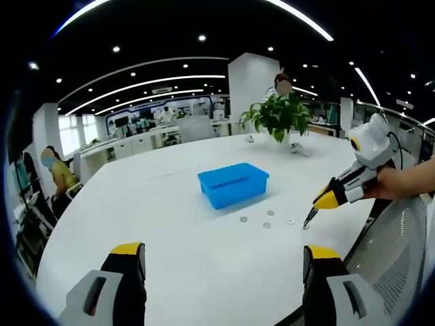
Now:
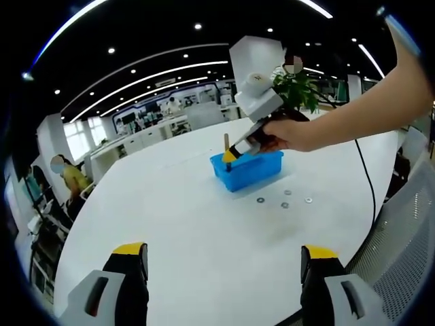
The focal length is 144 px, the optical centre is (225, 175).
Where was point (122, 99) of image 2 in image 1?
[117, 101]
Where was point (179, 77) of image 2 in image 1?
[176, 87]
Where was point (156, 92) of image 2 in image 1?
[152, 98]
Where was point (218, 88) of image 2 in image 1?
[212, 102]
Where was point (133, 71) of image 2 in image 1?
[133, 74]
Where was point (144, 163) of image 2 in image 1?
[133, 170]
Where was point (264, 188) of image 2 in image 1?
[247, 207]
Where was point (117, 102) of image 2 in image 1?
[113, 103]
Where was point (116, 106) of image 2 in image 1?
[111, 107]
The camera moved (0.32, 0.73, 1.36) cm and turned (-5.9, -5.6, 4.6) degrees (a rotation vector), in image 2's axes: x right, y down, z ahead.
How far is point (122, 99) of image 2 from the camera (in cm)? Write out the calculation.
In image 1: (117, 101)
Lens distortion: too large to triangulate
Depth by eye ≈ 373.7 cm
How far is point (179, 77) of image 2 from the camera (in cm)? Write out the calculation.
In image 1: (176, 87)
Lens distortion: too large to triangulate
Depth by eye ≈ 395.8 cm
